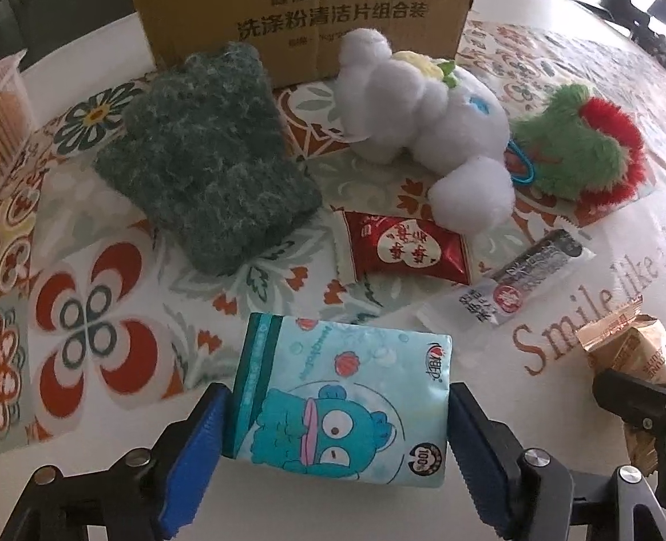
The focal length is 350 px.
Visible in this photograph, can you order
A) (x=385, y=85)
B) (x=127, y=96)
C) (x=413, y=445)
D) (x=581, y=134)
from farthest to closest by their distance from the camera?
(x=127, y=96) > (x=581, y=134) > (x=385, y=85) > (x=413, y=445)

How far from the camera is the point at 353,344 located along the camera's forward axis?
0.361 feet

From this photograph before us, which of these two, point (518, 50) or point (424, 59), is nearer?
point (424, 59)

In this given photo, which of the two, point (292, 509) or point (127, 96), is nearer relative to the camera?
point (292, 509)

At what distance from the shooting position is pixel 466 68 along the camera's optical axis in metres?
0.256

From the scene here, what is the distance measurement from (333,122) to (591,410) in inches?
8.56

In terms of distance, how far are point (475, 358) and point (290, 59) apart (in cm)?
20.7

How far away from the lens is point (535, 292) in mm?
137

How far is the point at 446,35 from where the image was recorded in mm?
223

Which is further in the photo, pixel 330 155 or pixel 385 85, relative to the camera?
pixel 330 155

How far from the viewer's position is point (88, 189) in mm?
186

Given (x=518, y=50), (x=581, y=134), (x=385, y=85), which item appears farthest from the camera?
(x=518, y=50)

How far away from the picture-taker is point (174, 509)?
0.059 m

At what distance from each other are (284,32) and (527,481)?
0.241 m

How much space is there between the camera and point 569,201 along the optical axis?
0.186 m

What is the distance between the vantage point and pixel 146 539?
44mm

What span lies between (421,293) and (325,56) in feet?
0.566

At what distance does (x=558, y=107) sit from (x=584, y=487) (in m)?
0.203

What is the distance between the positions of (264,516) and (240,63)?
20.9 centimetres

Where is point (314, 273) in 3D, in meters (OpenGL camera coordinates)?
(-0.008, -0.002, -0.157)

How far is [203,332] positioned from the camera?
144 millimetres

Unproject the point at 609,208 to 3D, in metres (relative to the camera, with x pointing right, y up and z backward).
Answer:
(0.191, 0.047, -0.186)

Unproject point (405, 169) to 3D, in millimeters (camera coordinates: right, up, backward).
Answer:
(41, 57, -189)
